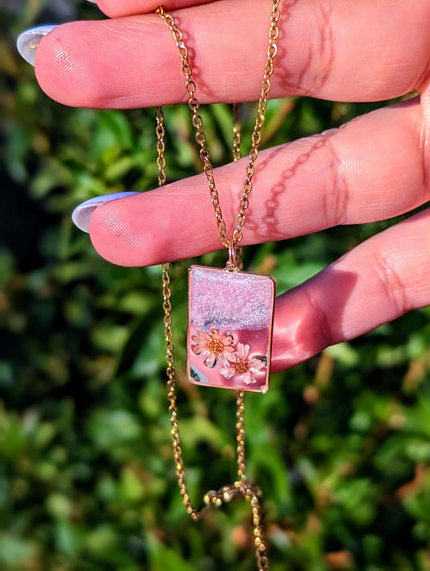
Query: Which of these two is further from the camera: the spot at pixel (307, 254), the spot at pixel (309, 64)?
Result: the spot at pixel (307, 254)
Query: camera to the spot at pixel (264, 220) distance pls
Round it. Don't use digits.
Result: twenty centimetres
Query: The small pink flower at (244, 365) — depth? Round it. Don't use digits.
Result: twenty centimetres
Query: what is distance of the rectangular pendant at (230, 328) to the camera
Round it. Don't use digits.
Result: twenty centimetres
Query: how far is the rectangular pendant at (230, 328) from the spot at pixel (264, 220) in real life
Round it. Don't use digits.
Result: two centimetres
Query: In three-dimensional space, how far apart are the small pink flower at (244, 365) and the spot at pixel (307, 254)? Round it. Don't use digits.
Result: four centimetres
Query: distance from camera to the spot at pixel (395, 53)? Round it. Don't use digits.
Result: twenty centimetres
